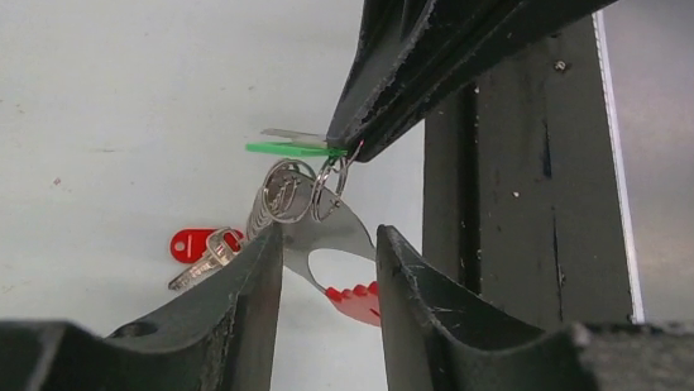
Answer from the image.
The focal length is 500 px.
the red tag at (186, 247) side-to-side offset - 0.093 metres to the left
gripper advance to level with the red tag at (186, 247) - 0.088 metres
